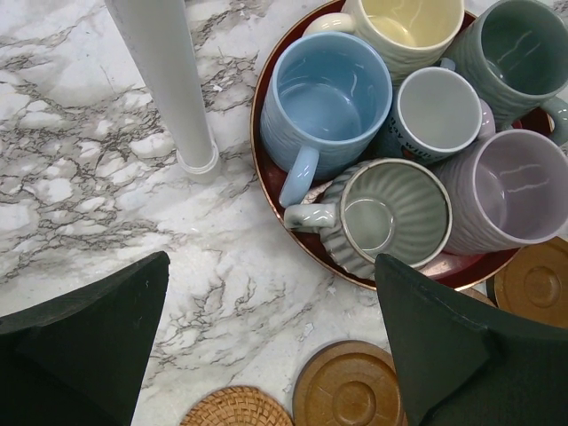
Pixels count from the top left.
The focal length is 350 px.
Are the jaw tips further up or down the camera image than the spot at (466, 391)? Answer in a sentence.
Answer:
In the camera image, the jaw tips appear further up.
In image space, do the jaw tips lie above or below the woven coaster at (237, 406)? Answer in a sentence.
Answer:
In the shot, the jaw tips are above the woven coaster at (237, 406).
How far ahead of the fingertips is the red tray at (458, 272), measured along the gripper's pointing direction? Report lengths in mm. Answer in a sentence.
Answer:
Measured along the approach axis, the fingertips are short of the red tray at (458, 272) by 91mm.
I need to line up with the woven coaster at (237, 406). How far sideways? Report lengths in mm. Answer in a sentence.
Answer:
The side-to-side move that centers the gripper on the woven coaster at (237, 406) is 36mm to the left.
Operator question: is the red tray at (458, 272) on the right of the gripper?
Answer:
yes
